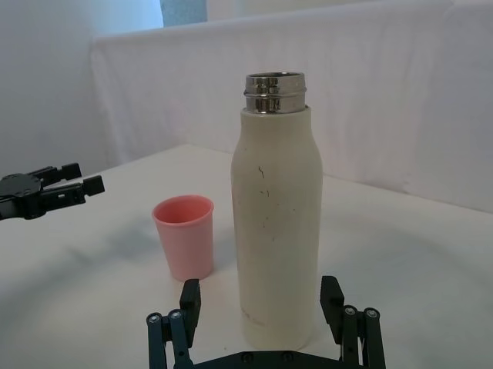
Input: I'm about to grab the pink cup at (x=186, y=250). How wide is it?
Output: approx. 6 centimetres
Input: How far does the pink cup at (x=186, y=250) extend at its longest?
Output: approx. 10 centimetres
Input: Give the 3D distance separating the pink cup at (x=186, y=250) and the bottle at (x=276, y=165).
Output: approx. 18 centimetres
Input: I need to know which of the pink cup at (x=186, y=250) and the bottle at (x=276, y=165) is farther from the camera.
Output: the pink cup
